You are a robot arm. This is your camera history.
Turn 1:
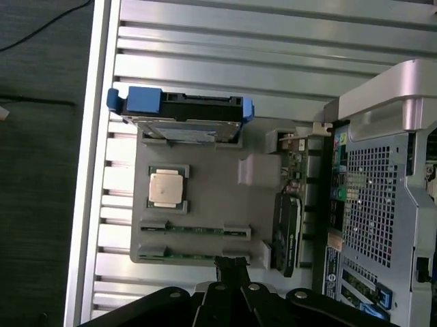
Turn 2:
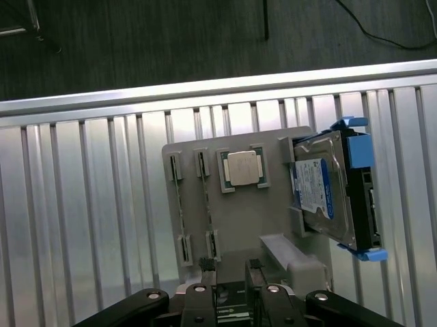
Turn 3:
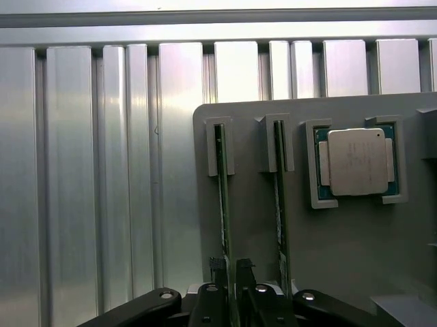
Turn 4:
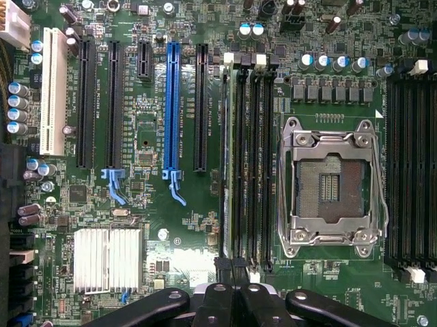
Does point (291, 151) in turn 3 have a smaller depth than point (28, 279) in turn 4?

yes

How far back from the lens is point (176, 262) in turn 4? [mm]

about 194mm

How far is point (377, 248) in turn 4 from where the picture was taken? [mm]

about 201mm

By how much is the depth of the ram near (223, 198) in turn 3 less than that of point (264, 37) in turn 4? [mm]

34mm

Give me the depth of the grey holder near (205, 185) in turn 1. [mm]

about 366mm

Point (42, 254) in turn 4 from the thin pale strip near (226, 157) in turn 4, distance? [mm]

about 149mm

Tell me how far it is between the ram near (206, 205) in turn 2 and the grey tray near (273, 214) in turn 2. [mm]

about 92mm

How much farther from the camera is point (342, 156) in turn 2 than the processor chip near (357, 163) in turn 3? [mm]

51mm

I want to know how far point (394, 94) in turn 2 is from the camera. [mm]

about 384mm

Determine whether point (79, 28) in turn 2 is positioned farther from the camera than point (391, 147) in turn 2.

yes

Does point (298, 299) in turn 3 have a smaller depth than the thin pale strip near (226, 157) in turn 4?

yes

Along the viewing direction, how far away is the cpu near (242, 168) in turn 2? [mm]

about 351mm

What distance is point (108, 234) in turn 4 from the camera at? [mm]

about 186mm

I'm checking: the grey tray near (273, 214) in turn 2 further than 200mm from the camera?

yes

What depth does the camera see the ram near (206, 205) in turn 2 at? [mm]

about 359mm

